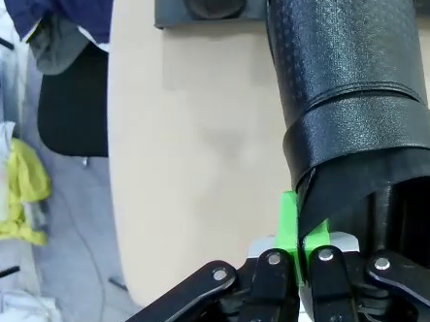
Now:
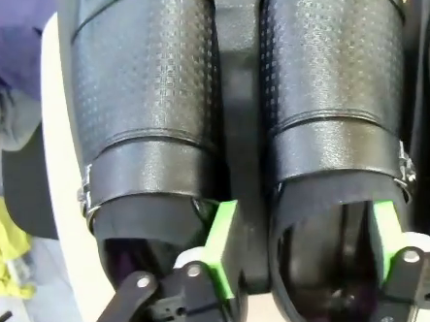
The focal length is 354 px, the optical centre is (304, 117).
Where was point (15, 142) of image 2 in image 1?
[56, 67]
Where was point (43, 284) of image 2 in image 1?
[55, 236]
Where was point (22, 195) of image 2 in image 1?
[56, 114]
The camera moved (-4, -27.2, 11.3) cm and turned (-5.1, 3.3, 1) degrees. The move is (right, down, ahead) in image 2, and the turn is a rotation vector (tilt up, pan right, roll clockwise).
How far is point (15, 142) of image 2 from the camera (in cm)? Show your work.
Same point in image 1: (56, 67)
Lens distortion: too large to triangulate
Depth ≈ 68.7 cm
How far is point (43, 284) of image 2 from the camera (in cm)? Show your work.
Same point in image 1: (55, 236)
Lens distortion: too large to triangulate
Depth ≈ 105.1 cm
